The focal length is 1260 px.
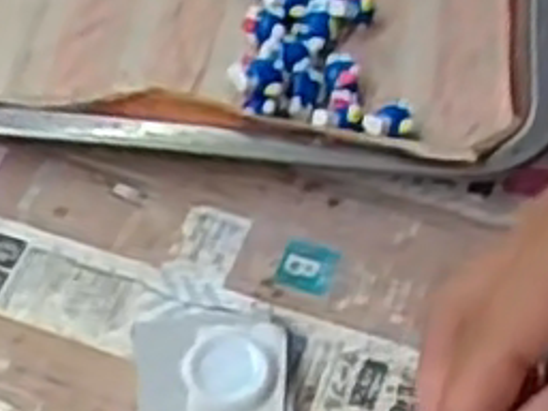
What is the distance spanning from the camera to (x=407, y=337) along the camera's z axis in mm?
431

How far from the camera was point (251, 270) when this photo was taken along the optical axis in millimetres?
449

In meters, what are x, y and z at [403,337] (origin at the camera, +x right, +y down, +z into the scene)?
(0.043, 0.044, 0.431)

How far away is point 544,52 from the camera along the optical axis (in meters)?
0.462

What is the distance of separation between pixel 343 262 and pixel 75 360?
98 millimetres

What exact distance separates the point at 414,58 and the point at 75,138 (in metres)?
0.135

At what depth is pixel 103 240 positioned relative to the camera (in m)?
0.459

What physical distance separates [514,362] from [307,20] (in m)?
0.206

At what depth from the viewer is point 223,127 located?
45.6 centimetres

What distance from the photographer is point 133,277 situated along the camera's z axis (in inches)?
17.62

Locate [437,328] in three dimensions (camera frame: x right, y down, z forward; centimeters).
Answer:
(4.4, 3.3, 34.9)

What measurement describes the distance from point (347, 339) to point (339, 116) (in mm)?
82

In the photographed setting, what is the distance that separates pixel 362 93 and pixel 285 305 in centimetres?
9.1

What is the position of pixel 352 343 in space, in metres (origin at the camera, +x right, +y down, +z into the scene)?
(0.026, 0.046, 0.429)

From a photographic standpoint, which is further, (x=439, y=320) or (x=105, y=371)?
(x=105, y=371)

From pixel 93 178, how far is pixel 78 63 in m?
0.052

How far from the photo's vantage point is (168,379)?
1.358 feet

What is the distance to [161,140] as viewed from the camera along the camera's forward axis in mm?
459

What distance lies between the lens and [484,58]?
0.495 meters
